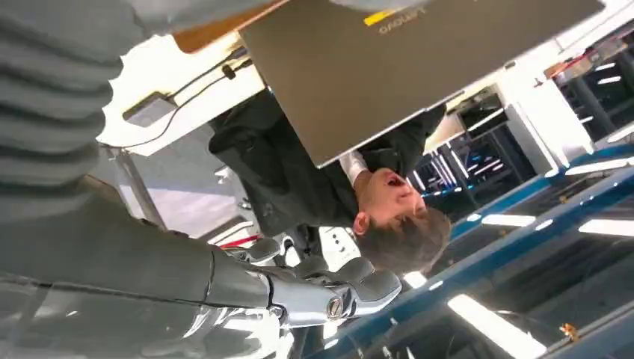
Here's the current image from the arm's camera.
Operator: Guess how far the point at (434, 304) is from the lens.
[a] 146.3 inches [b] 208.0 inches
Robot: a
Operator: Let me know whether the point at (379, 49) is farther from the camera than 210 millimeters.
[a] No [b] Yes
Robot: b
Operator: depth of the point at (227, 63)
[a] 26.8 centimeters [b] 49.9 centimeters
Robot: b
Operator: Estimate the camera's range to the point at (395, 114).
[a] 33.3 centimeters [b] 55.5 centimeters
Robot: a
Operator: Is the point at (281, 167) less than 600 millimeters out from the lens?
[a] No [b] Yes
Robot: a
